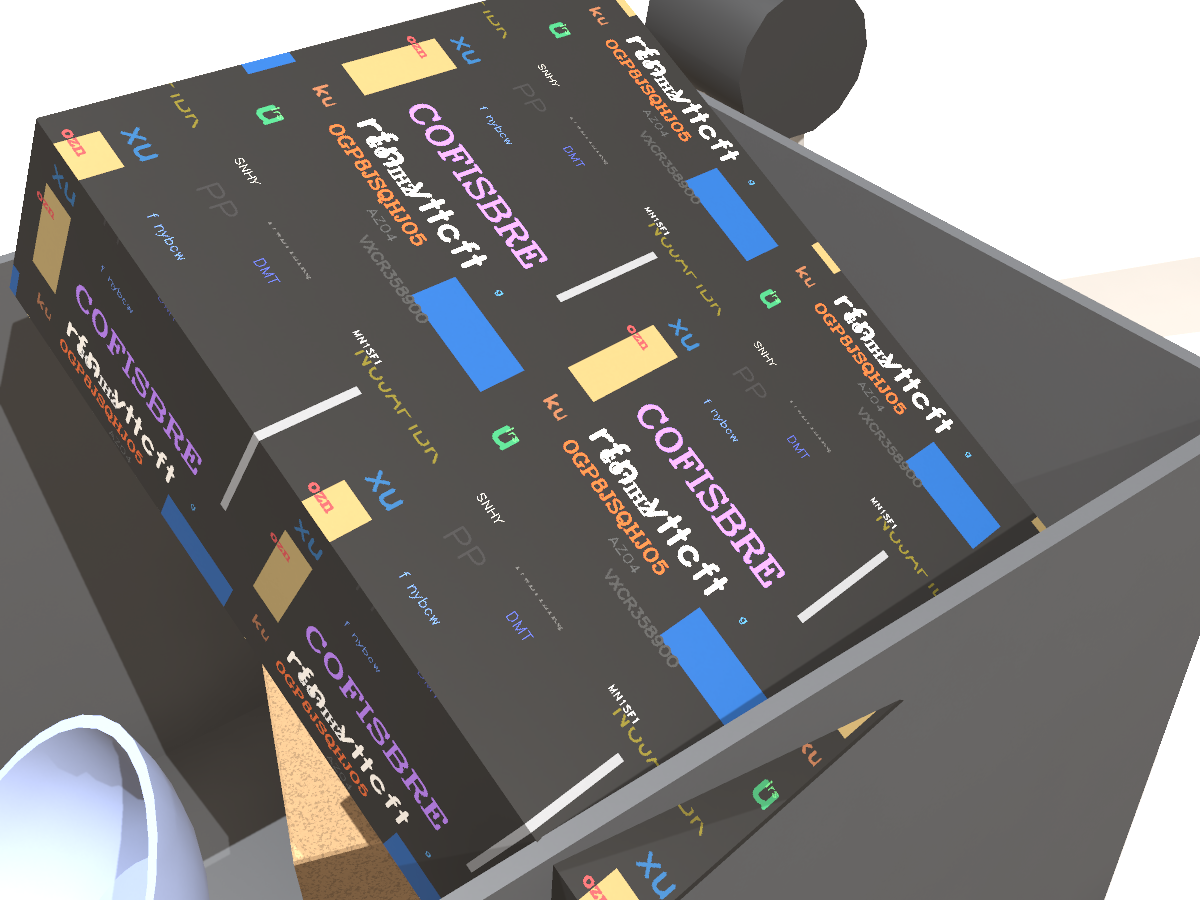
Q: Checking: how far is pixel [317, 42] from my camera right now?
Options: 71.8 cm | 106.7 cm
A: 106.7 cm
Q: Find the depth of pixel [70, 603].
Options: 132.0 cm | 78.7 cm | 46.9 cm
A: 46.9 cm
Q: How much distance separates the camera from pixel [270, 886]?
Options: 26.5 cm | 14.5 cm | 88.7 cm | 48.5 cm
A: 48.5 cm
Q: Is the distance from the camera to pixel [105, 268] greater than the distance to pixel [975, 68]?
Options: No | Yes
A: No
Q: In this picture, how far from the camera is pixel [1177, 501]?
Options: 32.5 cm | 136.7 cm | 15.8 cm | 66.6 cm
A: 32.5 cm
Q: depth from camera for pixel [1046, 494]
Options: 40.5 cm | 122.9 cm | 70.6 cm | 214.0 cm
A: 40.5 cm
